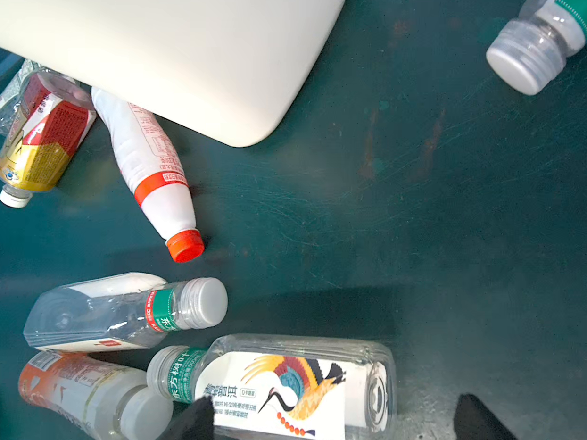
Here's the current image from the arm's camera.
Q1. Say how far the tool tip is from the green-neck bottle at x=119, y=309. Measure in cm. No need to be exact. Leave out the unit.
A1. 26

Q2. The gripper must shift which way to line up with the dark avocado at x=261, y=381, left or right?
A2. no dark avocado in view

